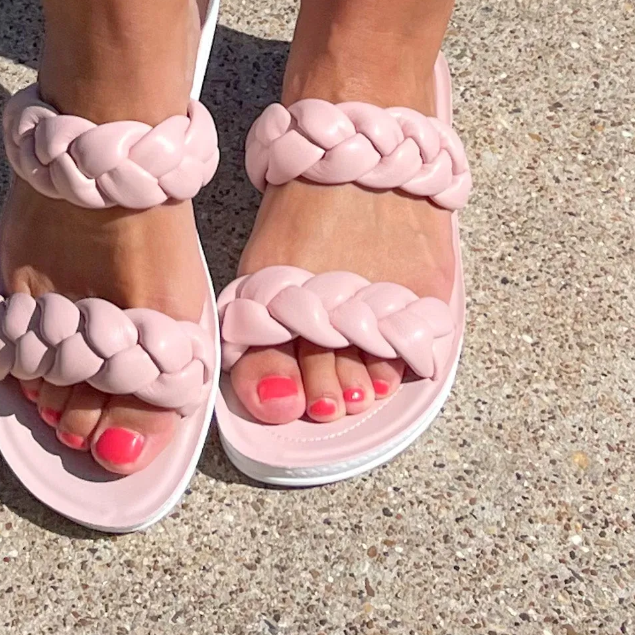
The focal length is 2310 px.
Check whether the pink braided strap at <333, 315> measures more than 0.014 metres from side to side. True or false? True
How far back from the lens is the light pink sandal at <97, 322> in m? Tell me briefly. Close to 0.918 metres.
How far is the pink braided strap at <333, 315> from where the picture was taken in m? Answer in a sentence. The pink braided strap at <333, 315> sits about 0.939 metres away.
